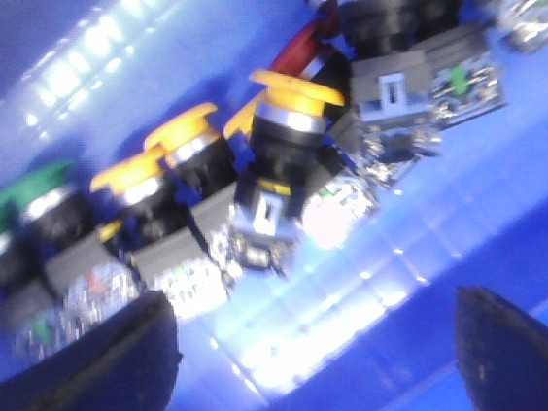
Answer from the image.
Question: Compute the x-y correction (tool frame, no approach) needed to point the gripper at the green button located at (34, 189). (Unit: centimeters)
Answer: left by 12.3, then up by 0.5

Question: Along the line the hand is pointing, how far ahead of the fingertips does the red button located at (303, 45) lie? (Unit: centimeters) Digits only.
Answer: 11.5

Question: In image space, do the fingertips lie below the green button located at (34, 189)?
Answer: yes

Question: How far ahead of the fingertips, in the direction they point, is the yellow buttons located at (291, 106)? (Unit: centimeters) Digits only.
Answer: 8.5

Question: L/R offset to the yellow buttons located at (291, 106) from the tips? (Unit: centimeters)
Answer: left by 0.6

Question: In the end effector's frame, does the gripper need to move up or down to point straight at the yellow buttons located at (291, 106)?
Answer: up

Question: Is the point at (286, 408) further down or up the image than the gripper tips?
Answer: down

